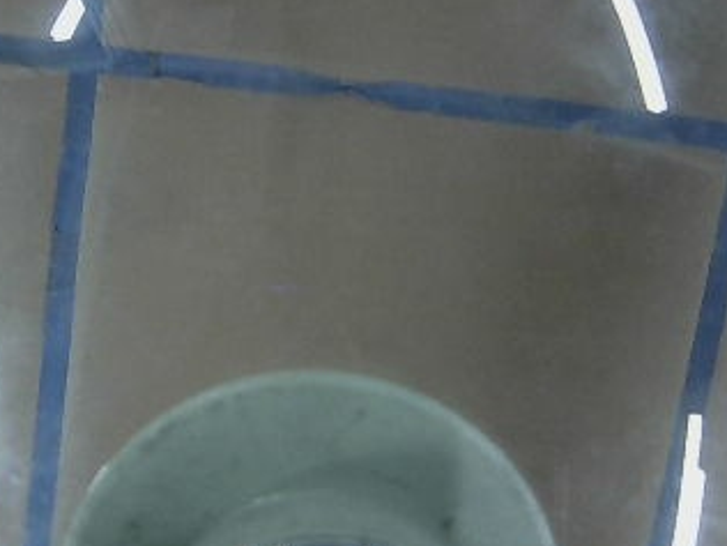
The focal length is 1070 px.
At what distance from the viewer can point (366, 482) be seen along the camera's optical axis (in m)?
0.14

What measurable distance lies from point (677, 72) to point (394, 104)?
0.321ft

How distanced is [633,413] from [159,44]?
21.7 cm

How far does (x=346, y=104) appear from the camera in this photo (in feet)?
1.23

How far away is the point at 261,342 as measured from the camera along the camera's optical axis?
386 mm

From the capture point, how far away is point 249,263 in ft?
1.25

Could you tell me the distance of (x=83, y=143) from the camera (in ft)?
1.19

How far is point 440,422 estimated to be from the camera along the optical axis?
142mm

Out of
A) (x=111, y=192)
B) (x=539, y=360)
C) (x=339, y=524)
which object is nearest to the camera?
(x=339, y=524)

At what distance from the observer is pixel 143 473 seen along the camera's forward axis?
139mm

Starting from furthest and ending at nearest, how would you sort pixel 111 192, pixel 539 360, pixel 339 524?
pixel 539 360 → pixel 111 192 → pixel 339 524

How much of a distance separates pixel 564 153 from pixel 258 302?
12.0 centimetres

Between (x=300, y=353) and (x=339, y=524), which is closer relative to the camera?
(x=339, y=524)

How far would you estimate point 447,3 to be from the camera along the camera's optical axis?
37.1 centimetres

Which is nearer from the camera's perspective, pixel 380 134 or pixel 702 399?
pixel 380 134

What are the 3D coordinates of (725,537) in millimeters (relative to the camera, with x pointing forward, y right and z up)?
(424, 135, -99)

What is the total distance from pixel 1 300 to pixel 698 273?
247 mm

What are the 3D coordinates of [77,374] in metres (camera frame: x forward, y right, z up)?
(0.379, -0.103, -0.037)

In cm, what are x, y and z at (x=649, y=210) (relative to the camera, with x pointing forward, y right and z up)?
(39.5, 10.1, 2.2)

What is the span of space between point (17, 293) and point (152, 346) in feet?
0.17

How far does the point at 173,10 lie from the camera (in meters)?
0.34

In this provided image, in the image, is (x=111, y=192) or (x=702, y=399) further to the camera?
(x=702, y=399)
